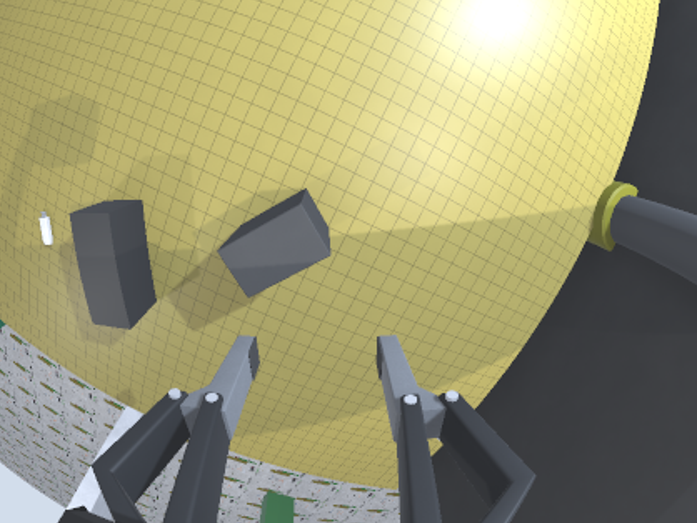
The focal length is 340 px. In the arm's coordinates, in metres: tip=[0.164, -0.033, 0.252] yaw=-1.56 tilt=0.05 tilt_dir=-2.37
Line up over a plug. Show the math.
Plug: pixel (45, 229)
Spot straight below the gripper: (319, 243)
Offset right in the picture ≈ -0.330 m
Offset up in the picture ≈ 0.023 m
Picture right, in the arm's axes = (cos(yaw), sin(yaw)) = (cos(-1.56), sin(-1.56)) = (0.011, -1.000)
Picture up, in the arm's axes = (-sin(yaw), cos(yaw)) = (1.000, 0.011)
Move = offset right × picture right + offset up × picture up = -0.330 × (0.011, -1.000) + 0.023 × (1.000, 0.011) = (0.019, 0.330) m
Target = tip + move = (0.164, -0.033) + (0.019, 0.330) = (0.183, 0.297) m
Distance to move = √(0.019² + 0.330²) = 0.331 m
Lined up before the move (within 0.02 m)? 0.331 ≥ 0.02, so no
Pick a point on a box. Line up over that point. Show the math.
Box: pixel (277, 244)
Spot straight below the gripper: (319, 243)
Offset right in the picture ≈ -0.029 m
Offset up in the picture ≈ 0.024 m
Picture right, in the arm's axes = (cos(yaw), sin(yaw)) = (cos(-1.56), sin(-1.56)) = (0.011, -1.000)
Picture up, in the arm's axes = (-sin(yaw), cos(yaw)) = (1.000, 0.011)
Move = offset right × picture right + offset up × picture up = -0.029 × (0.011, -1.000) + 0.024 × (1.000, 0.011) = (0.024, 0.029) m
Target = tip + move = (0.164, -0.033) + (0.024, 0.029) = (0.188, -0.004) m
Distance to move = √(0.024² + 0.029²) = 0.038 m
Lined up before the move (within 0.02 m)? 0.038 ≥ 0.02, so no
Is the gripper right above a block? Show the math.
Block: pixel (114, 262)
Spot straight below the gripper: (319, 243)
Offset right in the picture ≈ -0.184 m
Offset up in the picture ≈ 0.004 m
Picture right, in the arm's axes = (cos(yaw), sin(yaw)) = (cos(-1.56), sin(-1.56)) = (0.011, -1.000)
Picture up, in the arm's axes = (-sin(yaw), cos(yaw)) = (1.000, 0.011)
Move = offset right × picture right + offset up × picture up = -0.184 × (0.011, -1.000) + 0.004 × (1.000, 0.011) = (0.002, 0.184) m
Target = tip + move = (0.164, -0.033) + (0.002, 0.184) = (0.166, 0.151) m
Distance to move = √(0.002² + 0.184²) = 0.184 m
Lined up (within 0.02 m)? 0.184 ≥ 0.02, so no
